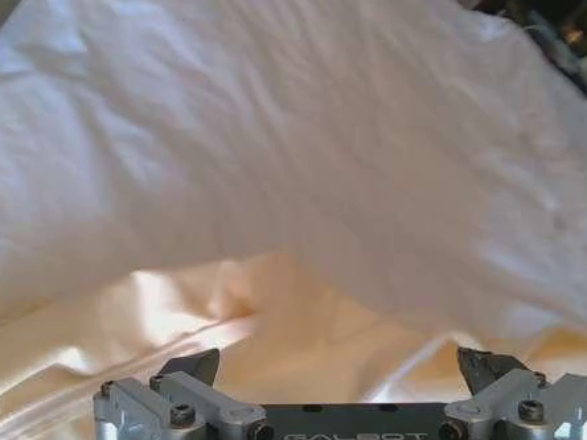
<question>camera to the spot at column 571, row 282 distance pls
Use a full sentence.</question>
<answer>The distance between the lens and the spot at column 571, row 282 is 996 millimeters.</answer>
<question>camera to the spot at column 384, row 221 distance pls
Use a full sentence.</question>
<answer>The distance between the lens and the spot at column 384, row 221 is 760 millimeters.</answer>
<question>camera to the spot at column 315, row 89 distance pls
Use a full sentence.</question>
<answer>The distance between the lens and the spot at column 315, row 89 is 824 millimeters.</answer>
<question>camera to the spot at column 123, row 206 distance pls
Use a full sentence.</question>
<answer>The distance between the lens and the spot at column 123, row 206 is 498 millimeters.</answer>
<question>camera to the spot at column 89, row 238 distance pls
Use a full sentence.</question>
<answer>The distance between the lens and the spot at column 89, row 238 is 458 millimeters.</answer>
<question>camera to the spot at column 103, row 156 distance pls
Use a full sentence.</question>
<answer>The distance between the lens and the spot at column 103, row 156 is 517 millimeters.</answer>
